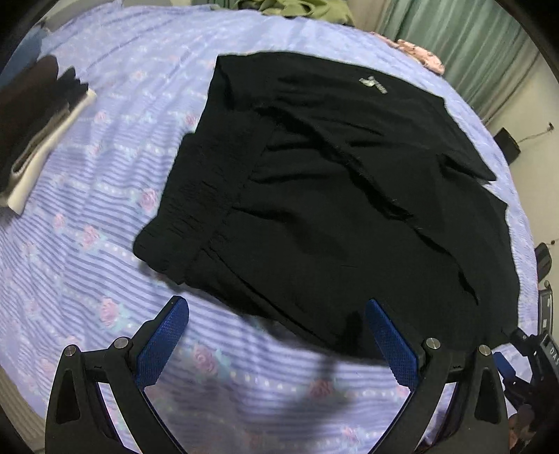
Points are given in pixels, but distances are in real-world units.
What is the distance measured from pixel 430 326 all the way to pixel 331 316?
0.289 ft

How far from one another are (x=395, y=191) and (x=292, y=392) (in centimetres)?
17.5

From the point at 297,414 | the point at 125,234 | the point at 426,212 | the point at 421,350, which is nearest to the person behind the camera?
the point at 421,350

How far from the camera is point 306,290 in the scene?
12.6 cm

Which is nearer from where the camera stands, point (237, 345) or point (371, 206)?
point (237, 345)

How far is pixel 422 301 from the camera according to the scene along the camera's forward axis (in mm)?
133

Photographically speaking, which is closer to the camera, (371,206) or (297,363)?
(297,363)

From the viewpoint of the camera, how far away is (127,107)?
0.189m

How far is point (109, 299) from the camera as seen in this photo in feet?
0.373

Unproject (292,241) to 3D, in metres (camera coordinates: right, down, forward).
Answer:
(0.010, 0.002, 0.135)

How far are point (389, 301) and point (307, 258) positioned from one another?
2.62 inches

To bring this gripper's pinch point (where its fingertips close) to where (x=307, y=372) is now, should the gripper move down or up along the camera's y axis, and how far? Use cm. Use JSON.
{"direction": "down", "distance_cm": 5.1}

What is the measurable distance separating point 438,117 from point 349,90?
209 millimetres

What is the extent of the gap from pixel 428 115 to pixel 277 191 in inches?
13.07

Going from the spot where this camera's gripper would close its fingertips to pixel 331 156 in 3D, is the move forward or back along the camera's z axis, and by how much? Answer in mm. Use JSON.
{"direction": "forward", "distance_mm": 32}

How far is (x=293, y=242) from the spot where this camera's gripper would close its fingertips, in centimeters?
3.4

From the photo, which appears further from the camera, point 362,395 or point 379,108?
point 379,108

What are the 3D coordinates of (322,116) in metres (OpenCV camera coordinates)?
(0.044, -0.120, 0.186)

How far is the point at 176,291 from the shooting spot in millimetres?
125

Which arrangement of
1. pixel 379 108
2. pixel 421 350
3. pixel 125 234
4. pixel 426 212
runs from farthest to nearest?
pixel 379 108
pixel 426 212
pixel 125 234
pixel 421 350

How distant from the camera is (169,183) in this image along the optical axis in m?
0.142

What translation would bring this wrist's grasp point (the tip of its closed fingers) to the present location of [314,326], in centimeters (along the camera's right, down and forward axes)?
(2.2, 1.8, -1.0)

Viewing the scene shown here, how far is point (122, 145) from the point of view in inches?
6.50

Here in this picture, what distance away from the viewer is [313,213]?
14.4cm

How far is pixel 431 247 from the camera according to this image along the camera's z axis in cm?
15.2

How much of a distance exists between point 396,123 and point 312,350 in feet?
0.868

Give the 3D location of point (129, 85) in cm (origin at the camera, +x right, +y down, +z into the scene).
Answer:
(-23.0, -23.5, 20.8)
